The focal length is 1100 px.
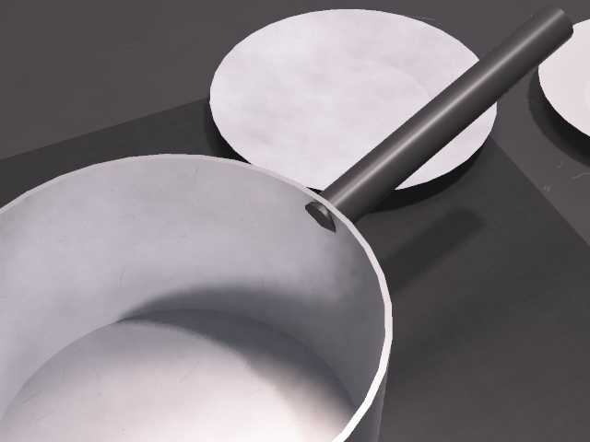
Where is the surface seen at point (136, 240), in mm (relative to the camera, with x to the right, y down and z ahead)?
(-82, 10, 571)

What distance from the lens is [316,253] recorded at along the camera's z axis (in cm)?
53.9

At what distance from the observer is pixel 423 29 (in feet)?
2.531

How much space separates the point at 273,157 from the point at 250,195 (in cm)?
14.5

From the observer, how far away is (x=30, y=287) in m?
0.550

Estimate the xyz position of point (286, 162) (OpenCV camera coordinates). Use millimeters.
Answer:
(-5, -36, 683)

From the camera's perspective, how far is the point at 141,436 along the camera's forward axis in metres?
0.555

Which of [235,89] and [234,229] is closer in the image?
[234,229]

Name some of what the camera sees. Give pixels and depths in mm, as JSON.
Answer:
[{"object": "plate", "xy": [337, 92], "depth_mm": 743}]

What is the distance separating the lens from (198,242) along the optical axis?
1.888ft

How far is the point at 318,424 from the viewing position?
56.0cm

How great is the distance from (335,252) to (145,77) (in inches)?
11.47

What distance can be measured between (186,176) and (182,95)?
21.7cm

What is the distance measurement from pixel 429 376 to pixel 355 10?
0.308 m

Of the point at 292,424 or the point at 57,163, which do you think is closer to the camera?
the point at 292,424

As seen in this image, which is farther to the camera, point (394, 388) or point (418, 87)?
point (418, 87)

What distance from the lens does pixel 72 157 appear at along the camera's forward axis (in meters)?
0.705

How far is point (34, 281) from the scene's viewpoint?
0.550m
